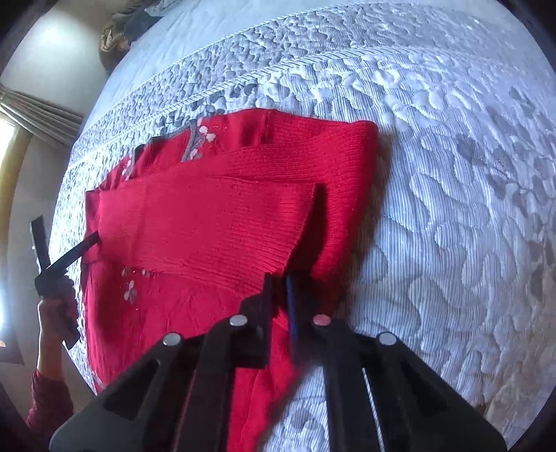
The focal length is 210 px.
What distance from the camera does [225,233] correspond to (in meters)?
0.16

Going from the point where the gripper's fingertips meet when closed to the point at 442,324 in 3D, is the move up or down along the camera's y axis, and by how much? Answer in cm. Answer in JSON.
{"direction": "down", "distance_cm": 2.1}

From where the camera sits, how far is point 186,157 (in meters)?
0.21

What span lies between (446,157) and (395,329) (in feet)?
0.38

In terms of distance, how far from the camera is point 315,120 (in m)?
0.16

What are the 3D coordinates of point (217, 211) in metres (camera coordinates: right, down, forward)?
(-0.049, -0.014, 0.165)

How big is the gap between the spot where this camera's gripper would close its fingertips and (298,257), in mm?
22

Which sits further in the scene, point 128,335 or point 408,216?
point 128,335

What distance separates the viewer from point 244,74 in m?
0.22

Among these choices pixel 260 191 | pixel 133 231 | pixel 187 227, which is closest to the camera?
pixel 260 191

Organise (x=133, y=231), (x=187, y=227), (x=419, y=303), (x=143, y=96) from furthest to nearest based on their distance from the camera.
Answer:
(x=143, y=96) > (x=133, y=231) > (x=187, y=227) > (x=419, y=303)

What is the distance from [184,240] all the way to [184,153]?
10.9cm

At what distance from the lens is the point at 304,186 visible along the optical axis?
138 millimetres

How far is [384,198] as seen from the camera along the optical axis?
0.400 ft

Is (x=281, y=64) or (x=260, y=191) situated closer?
(x=260, y=191)

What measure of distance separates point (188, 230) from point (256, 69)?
208 millimetres

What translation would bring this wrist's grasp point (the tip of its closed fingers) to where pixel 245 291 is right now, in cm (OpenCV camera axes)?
(-2.5, 0.8, 1.6)

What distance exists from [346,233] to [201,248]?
114mm

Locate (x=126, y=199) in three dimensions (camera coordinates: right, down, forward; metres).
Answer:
(-0.213, -0.041, 0.241)

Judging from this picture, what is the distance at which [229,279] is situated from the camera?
0.497 feet

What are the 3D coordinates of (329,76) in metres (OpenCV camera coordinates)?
(0.048, -0.145, 0.162)

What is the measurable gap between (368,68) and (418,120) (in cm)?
7.5

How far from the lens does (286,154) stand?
0.15 metres

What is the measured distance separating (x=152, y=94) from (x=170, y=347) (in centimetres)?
46.9

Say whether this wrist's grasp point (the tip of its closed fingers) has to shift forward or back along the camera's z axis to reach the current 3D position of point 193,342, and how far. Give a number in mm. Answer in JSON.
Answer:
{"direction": "back", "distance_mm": 58}

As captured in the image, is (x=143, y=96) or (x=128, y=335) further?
(x=143, y=96)

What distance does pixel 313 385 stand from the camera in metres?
0.12
